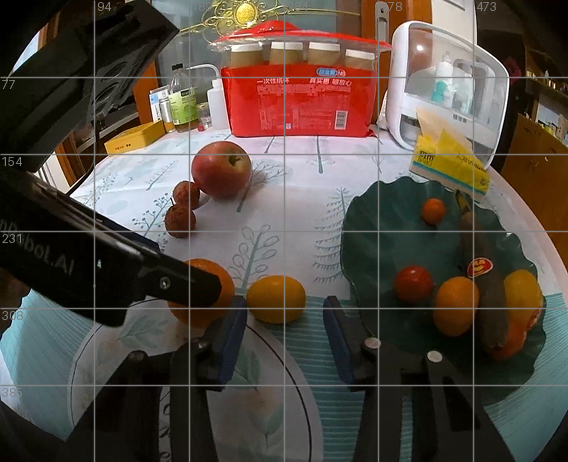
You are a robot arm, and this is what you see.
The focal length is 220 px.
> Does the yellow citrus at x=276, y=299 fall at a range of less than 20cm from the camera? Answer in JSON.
{"estimate": true}
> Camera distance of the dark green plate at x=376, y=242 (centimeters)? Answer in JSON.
{"estimate_cm": 17.1}
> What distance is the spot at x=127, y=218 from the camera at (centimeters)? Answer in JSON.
{"estimate_cm": 22.5}
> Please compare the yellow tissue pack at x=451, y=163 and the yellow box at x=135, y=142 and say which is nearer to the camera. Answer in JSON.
{"estimate": "yellow tissue pack"}
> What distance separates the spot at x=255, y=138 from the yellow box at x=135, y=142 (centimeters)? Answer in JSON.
{"estimate_cm": 34.5}
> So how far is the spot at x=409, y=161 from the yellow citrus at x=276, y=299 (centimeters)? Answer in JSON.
{"estimate_cm": 34.2}
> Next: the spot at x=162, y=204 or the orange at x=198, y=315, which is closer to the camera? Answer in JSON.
{"estimate": "orange at x=198, y=315"}
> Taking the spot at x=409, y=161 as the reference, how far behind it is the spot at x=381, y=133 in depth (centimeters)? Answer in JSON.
{"estimate_cm": 10.1}
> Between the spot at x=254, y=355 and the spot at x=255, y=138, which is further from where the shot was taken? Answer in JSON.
{"estimate": "spot at x=255, y=138"}
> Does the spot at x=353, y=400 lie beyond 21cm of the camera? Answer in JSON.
{"estimate": false}
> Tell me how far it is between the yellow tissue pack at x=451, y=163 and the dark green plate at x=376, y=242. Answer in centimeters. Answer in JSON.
{"estimate_cm": 21.1}
